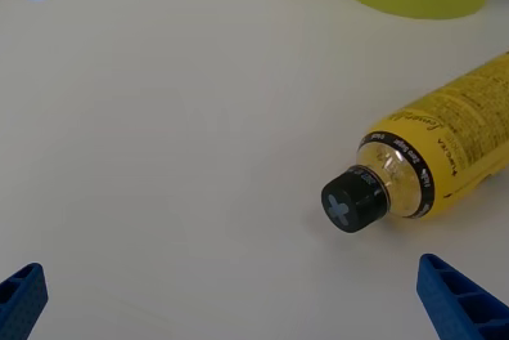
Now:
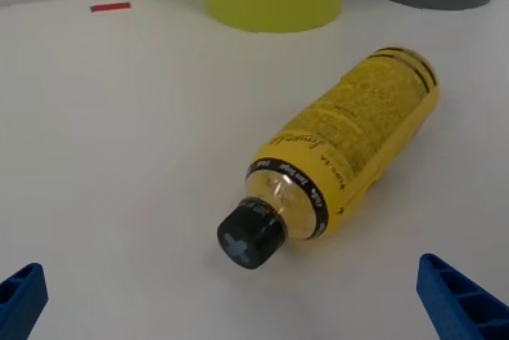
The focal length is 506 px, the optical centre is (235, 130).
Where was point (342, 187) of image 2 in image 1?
[454, 173]
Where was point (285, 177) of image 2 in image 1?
[398, 152]
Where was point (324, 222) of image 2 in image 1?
[429, 203]
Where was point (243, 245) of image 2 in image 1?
[345, 208]
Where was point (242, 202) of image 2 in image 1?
[350, 169]
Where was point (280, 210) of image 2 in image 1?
[387, 183]
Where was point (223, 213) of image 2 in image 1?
[328, 178]
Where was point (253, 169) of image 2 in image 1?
[367, 140]
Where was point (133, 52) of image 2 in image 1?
[266, 17]
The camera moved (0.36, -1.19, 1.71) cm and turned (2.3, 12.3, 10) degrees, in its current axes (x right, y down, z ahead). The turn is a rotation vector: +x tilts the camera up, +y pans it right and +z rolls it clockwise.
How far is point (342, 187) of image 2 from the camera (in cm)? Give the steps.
In image 1: (454, 173)
Lens distortion: small
Corrected for the turn = (454, 173) rotated by (-2.3, -12.3, -10) degrees = (341, 163)
Disparity in y = 163 − 187 = -24 px
Pixels from centre = 163 − 130 = 33 px
Depth = (focal length × move down − pixels from centre × move ahead) ÷ disparity = (506 × (-1.19) − 33 × 1.71) ÷ (-24) = (-602.14 − 56.43) ÷ (-24) = -658.57 ÷ (-24) = 27.4 cm
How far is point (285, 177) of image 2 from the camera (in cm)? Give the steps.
In image 1: (398, 152)
Lens distortion: small
Corrected for the turn = (398, 152) rotated by (-2.3, -12.3, -10) degrees = (288, 153)
Disparity in y = 153 − 177 = -24 px
Pixels from centre = 153 − 130 = 23 px
Depth = (focal length × move down − pixels from centre × move ahead) ÷ disparity = (506 × (-1.19) − 23 × 1.71) ÷ (-24) = (-602.14 − 39.33) ÷ (-24) = -641.47 ÷ (-24) = 26.7 cm
